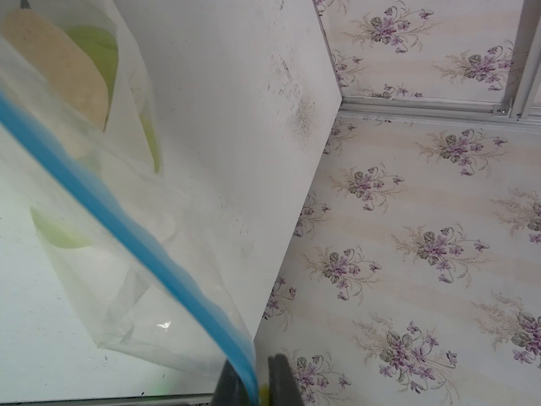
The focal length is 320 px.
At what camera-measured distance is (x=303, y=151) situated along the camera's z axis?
0.717m

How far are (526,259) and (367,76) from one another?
0.505 m

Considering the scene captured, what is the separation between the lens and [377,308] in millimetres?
716

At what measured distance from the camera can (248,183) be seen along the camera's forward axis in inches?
22.11

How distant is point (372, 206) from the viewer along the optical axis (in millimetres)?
804

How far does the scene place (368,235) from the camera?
0.780 m

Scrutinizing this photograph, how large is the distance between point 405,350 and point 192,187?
0.531 metres

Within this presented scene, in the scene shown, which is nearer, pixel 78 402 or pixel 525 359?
pixel 78 402

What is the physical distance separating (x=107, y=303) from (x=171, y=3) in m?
0.332

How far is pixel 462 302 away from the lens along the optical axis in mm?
662

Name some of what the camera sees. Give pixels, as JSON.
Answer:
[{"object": "light-blue zip strip", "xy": [29, 138]}, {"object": "pear", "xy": [53, 66]}, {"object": "zip-top bag", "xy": [123, 284]}]

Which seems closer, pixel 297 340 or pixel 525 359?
pixel 525 359

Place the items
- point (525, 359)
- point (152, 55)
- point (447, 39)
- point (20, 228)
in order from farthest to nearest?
point (447, 39) > point (525, 359) > point (152, 55) > point (20, 228)

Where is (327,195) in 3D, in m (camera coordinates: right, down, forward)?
(0.150, -0.019, 0.858)

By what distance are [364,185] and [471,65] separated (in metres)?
0.329

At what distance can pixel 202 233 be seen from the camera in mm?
481

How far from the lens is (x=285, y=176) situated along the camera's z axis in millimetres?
670

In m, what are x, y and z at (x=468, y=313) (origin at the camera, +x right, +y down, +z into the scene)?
(0.385, 0.202, 0.651)
